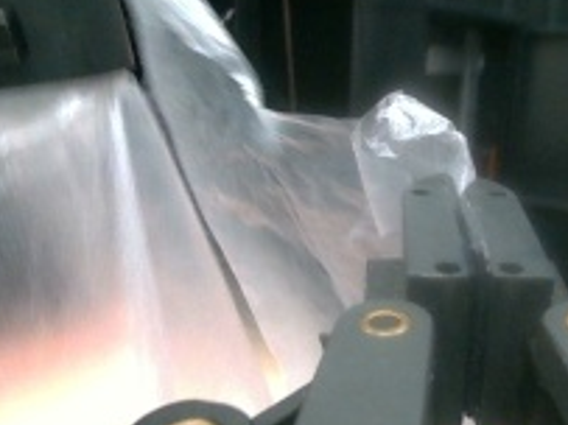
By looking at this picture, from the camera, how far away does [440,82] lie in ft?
6.418

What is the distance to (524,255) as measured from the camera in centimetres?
7.9

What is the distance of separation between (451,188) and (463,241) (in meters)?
0.034

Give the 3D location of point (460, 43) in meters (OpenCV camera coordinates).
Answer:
(0.578, -0.560, 1.934)

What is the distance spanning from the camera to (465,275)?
78mm

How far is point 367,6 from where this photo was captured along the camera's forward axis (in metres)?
1.477

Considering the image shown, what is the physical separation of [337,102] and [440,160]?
4.969ft

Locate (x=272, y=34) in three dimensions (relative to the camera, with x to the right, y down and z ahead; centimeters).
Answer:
(-2.2, -44.5, 155.6)

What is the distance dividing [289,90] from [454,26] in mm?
628

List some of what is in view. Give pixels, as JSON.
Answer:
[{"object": "bag", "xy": [23, 294]}]

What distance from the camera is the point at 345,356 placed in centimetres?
6.6

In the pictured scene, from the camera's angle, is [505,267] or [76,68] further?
[76,68]

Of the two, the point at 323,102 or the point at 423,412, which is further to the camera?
the point at 323,102

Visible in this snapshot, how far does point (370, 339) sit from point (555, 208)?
3.502ft

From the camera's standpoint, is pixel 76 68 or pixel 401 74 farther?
pixel 401 74

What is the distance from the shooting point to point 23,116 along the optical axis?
166 millimetres

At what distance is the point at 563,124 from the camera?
1.861 metres

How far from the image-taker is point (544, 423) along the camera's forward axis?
0.233ft
